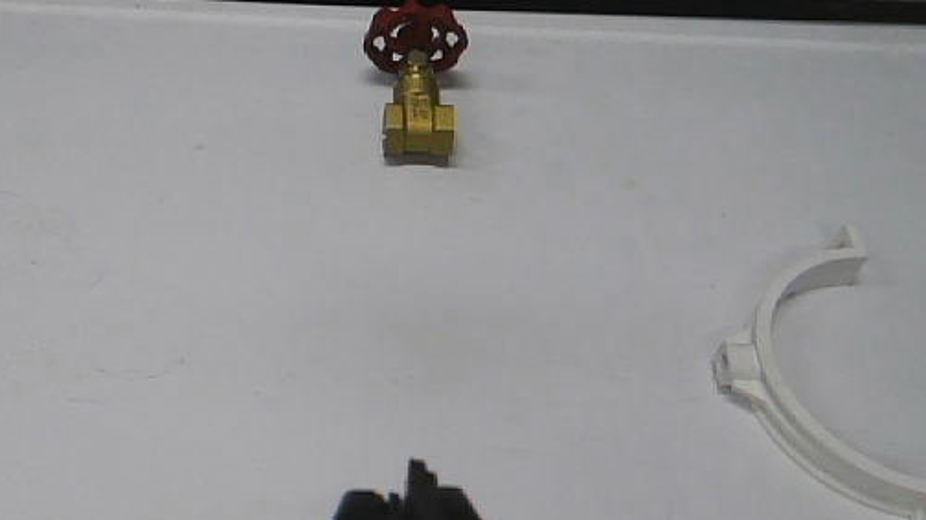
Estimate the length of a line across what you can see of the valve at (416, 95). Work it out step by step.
True size: about 7.4 cm
Edges: (416, 0), (416, 151)
Size in the image = 151 - 0 = 151 px
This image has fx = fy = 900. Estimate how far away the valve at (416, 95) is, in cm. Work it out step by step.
Distance = focal length * true size / size in the image = 900 * 7.4 / 151 = 44.1 cm
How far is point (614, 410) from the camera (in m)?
0.372
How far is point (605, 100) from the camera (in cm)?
48.5
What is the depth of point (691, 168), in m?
0.458
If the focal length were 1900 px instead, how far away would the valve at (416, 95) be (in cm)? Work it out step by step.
Distance = focal length * true size / size in the image = 1900 * 7.4 / 151 = 93.1 cm
